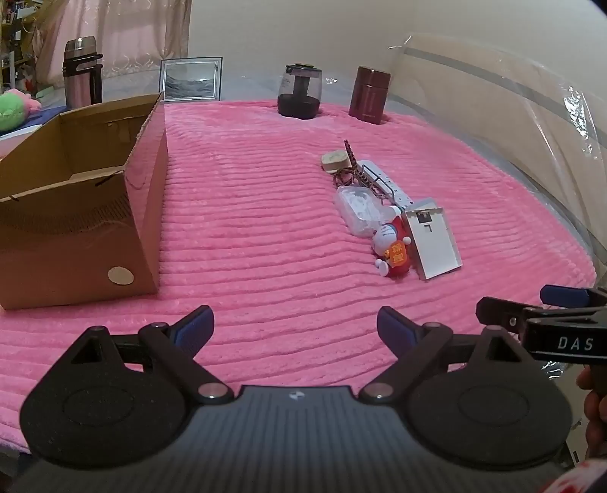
So how far is the small beige block at (x=334, y=161) from the spot at (x=131, y=179), in cm?
About 36.1 centimetres
quick q: the spot at (x=390, y=290) farther from cam than the small beige block at (x=334, y=161)? Return a boolean.
False
Along the viewing direction, how far away is the spot at (x=389, y=232), in cm?
About 32.2 centimetres
Depth check: is the spot at (x=324, y=264) in front of the spot at (x=93, y=138) from the camera's point of view? Return a boolean.
True
Any idea how far the spot at (x=390, y=290) is from the spot at (x=389, y=232), in cm?
About 6.9 centimetres
If you measured from the camera, would the spot at (x=131, y=179) or the spot at (x=485, y=269) be closer?
The spot at (x=131, y=179)
